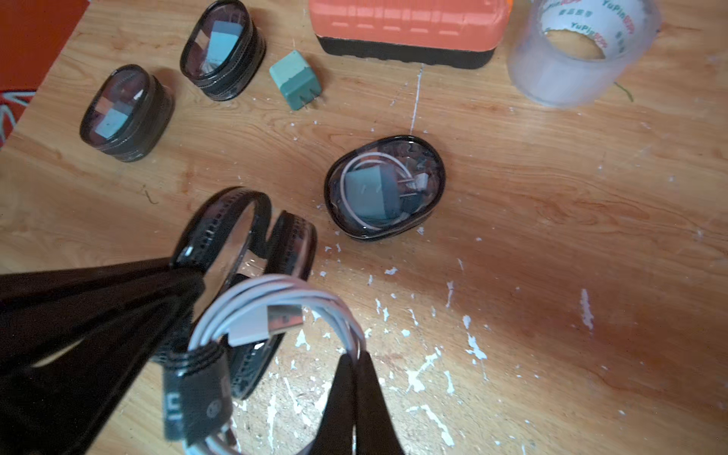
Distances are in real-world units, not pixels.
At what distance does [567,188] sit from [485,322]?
14.0 cm

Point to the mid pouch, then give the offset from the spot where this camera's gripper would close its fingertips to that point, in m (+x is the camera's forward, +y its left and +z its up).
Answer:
(384, 185), offset (0.149, -0.026, 0.083)

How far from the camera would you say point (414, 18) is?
23.7 cm

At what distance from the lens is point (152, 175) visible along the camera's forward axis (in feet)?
0.96

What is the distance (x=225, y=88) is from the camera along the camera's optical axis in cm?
29.6

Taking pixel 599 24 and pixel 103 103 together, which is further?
pixel 103 103

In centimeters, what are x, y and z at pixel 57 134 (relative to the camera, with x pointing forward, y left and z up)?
(32.8, 38.5, 10.5)

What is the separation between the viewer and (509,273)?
22.4cm

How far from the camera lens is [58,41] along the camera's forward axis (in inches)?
14.67

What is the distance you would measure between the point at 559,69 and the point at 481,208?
5.08 inches

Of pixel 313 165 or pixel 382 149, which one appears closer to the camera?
pixel 382 149

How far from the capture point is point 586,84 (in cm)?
22.7

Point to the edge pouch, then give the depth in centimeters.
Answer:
[126, 110], 28.4 centimeters

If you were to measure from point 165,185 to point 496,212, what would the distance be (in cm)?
35.2

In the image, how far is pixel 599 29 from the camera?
0.26 m

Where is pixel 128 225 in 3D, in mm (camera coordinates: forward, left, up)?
(281, 252, -4)

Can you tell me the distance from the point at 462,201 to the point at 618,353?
0.530 ft

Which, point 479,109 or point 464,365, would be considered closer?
point 464,365

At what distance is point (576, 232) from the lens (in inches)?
8.89

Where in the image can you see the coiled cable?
(275, 299)
